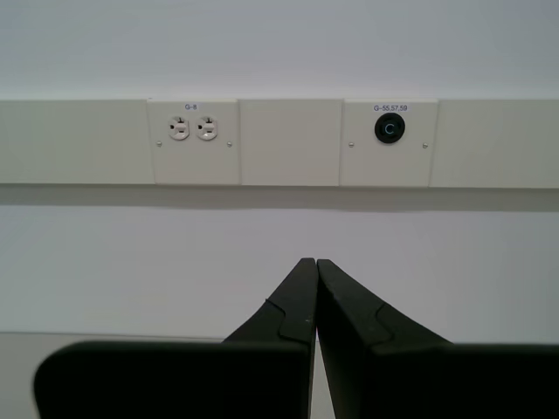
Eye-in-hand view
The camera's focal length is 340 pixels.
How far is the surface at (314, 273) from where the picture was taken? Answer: 9.2 centimeters
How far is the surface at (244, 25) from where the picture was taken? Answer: 44.3 centimeters
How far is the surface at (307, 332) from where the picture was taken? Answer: 6.2 centimeters
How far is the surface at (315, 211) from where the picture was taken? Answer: 52.2 centimeters
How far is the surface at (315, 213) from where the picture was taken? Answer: 52.3 centimeters
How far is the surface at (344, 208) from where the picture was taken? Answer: 51.9 centimeters
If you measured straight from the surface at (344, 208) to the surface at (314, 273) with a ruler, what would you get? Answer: 43.5 centimeters
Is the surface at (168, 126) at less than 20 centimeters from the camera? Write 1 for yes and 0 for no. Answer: 0
